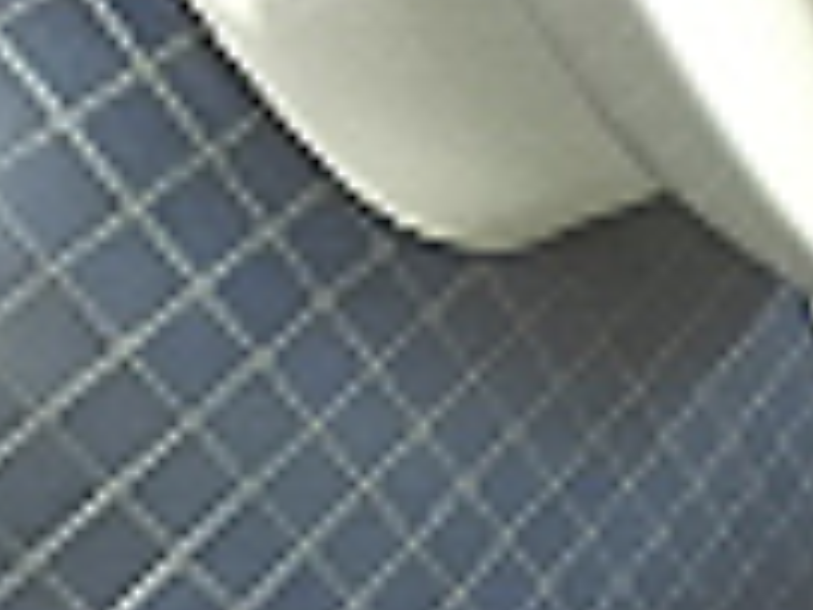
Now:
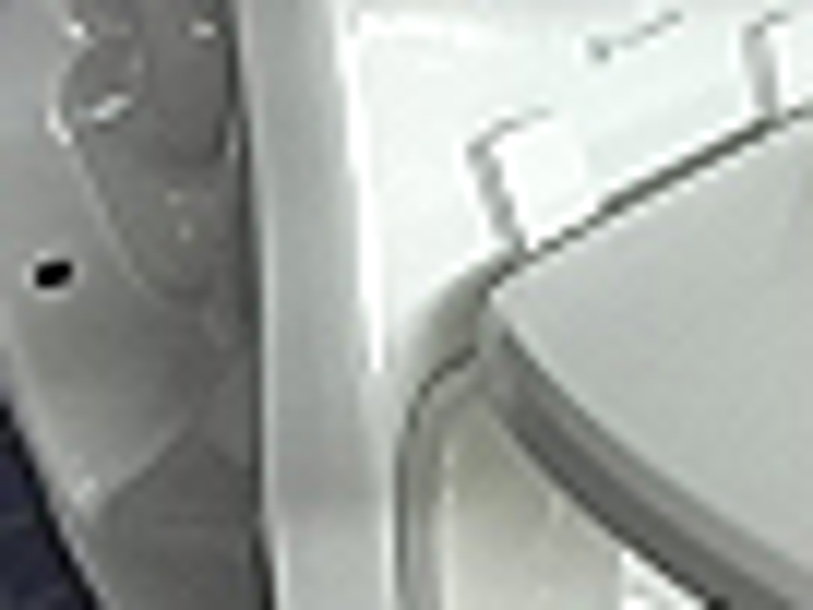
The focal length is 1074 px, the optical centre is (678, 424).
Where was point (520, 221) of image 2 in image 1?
out of view
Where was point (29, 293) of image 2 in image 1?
out of view
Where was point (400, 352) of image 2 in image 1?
out of view
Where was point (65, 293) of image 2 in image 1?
out of view
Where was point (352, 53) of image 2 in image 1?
out of view
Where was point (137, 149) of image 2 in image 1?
out of view
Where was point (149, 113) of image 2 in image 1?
out of view
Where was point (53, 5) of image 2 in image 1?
out of view
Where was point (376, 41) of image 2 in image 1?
out of view
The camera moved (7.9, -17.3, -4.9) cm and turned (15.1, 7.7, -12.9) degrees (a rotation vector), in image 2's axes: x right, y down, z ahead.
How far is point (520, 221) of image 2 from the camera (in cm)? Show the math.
Match in image 1: out of view, so can't triangulate
Depth by eye ≈ 34.1 cm
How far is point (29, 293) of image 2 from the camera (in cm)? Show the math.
Match in image 1: out of view, so can't triangulate
Depth by eye ≈ 60.5 cm
